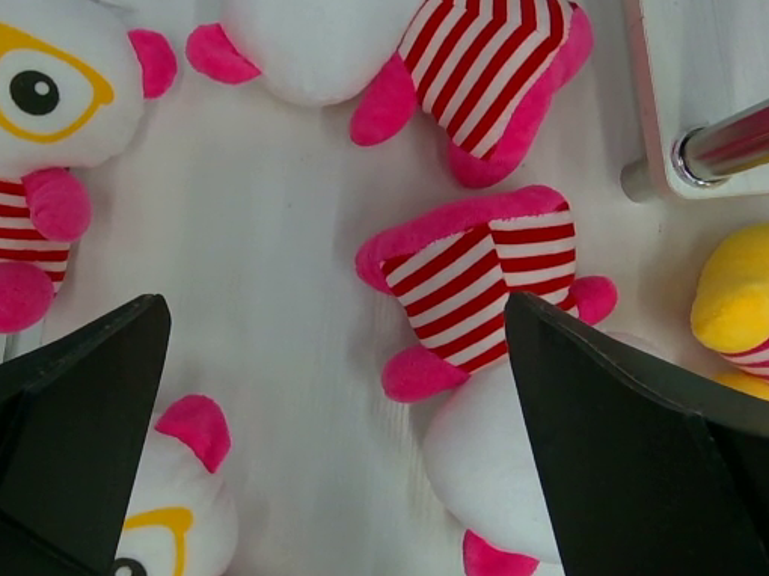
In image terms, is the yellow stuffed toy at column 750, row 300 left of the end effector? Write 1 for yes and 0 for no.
0
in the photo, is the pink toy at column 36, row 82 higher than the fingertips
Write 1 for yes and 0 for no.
1
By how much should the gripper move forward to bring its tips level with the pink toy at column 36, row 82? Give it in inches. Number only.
5.9
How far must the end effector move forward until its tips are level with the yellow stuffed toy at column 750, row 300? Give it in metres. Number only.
0.068
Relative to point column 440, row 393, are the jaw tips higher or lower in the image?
higher
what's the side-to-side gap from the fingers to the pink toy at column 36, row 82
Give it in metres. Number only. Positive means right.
-0.141
